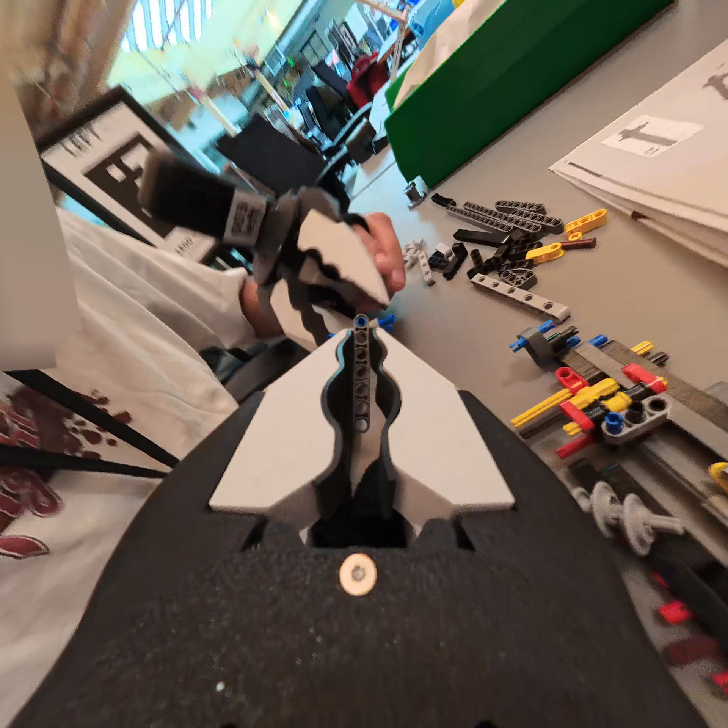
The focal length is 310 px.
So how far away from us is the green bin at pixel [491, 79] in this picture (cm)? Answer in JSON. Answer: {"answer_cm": 32.6}
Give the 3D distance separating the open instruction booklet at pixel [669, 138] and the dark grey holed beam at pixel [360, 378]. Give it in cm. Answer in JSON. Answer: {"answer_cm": 26.2}
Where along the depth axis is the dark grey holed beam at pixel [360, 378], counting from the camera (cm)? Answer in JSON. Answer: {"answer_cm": 14.4}
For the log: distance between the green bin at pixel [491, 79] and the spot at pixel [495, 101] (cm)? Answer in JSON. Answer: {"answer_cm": 2.1}
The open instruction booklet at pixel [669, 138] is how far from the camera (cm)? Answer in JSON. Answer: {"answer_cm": 20.1}
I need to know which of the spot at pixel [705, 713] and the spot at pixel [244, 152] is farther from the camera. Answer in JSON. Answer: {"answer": "spot at pixel [244, 152]"}
